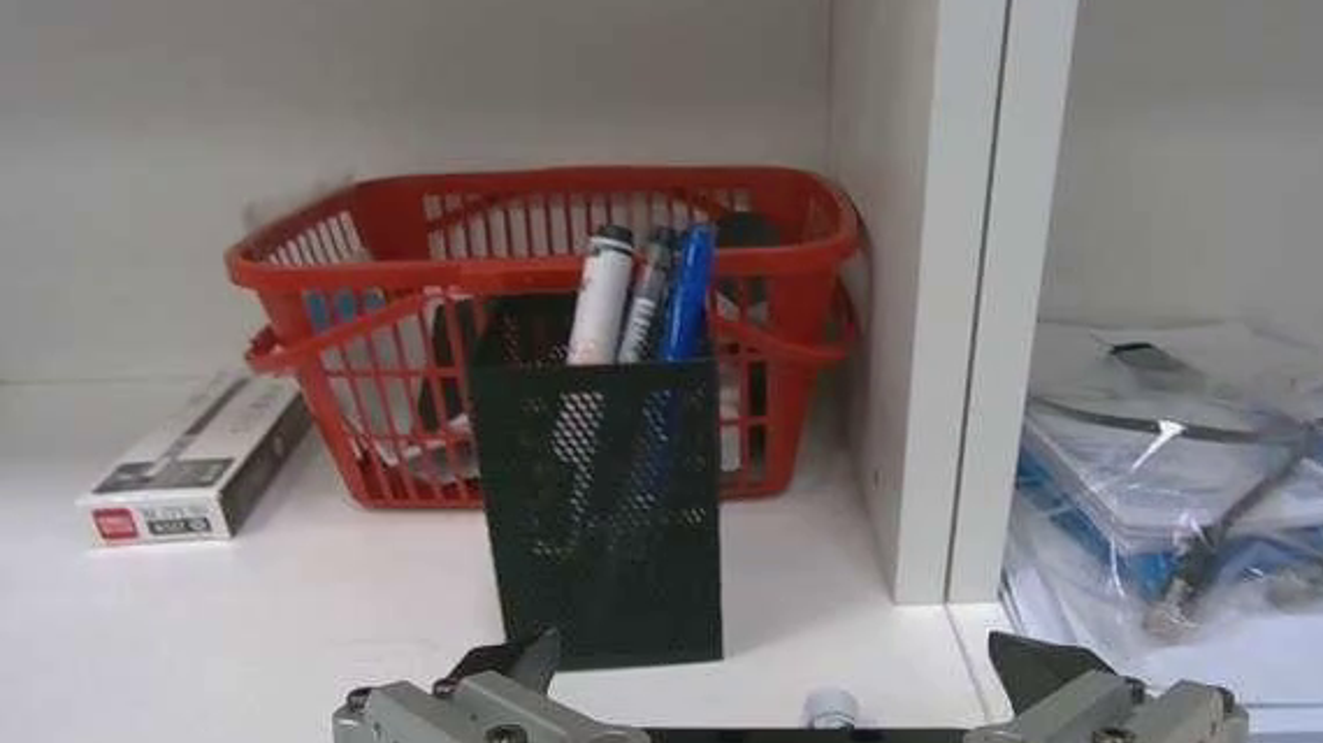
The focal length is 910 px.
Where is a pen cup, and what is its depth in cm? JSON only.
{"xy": [599, 505], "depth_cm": 27.8}
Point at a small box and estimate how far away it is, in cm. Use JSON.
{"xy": [198, 472], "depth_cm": 38.6}
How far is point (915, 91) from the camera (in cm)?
27.8
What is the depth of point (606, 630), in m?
0.30
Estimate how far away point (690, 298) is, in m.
0.29
